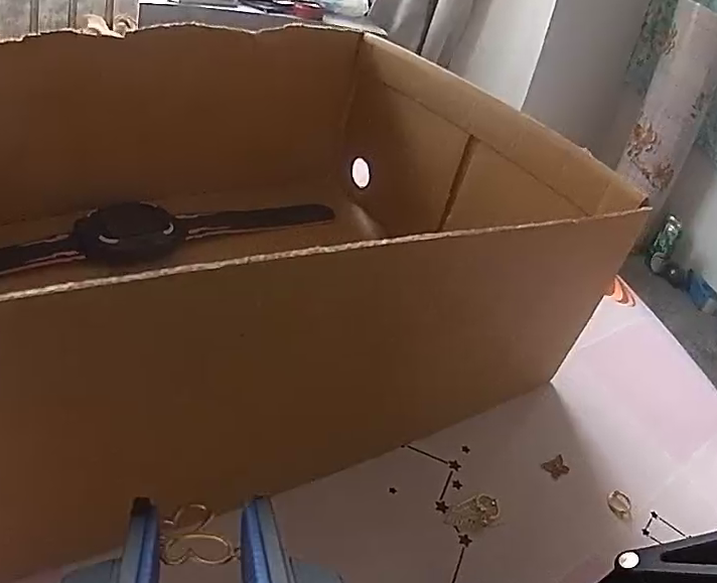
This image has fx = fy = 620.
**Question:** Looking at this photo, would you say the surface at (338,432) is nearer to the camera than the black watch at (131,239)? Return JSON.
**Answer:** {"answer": true}

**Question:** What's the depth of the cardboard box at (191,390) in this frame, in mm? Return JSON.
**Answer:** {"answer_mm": 152}

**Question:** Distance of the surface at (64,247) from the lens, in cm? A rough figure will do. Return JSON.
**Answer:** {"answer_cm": 30}

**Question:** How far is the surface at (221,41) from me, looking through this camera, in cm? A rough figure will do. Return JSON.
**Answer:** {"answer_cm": 34}

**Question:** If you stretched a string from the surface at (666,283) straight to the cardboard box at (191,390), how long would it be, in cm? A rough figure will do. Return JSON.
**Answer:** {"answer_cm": 195}

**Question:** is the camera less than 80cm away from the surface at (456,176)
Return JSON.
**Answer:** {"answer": true}

